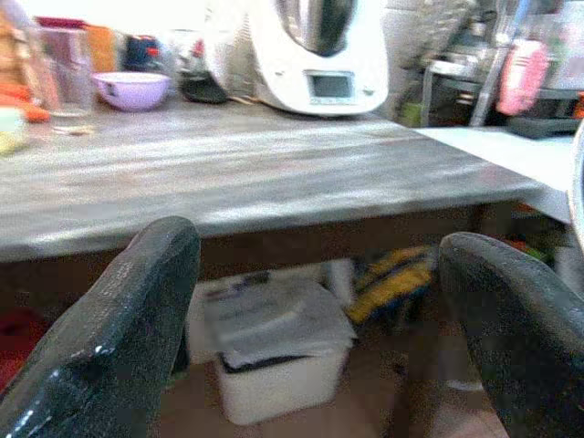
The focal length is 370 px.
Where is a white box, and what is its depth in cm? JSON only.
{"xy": [265, 392], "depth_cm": 84.5}
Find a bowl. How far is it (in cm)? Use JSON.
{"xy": [129, 90], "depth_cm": 67.8}
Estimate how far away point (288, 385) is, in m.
0.858
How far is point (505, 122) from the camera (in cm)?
83.4
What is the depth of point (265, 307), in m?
0.867
